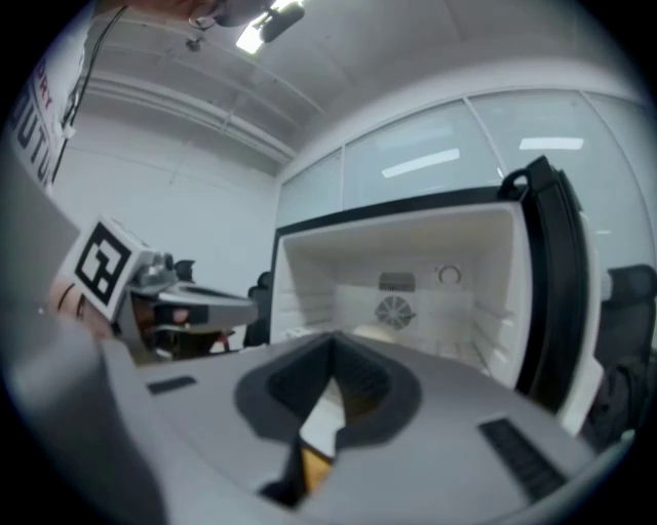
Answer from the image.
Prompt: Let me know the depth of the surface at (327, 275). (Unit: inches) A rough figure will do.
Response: 16 in.

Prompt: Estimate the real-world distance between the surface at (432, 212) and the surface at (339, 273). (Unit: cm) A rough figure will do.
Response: 32 cm.

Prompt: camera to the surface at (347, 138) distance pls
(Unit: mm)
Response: 1213 mm.

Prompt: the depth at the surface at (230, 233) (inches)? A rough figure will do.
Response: 60 in.

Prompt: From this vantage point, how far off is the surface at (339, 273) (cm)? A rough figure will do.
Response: 44 cm.

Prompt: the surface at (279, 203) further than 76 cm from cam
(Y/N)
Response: Y.

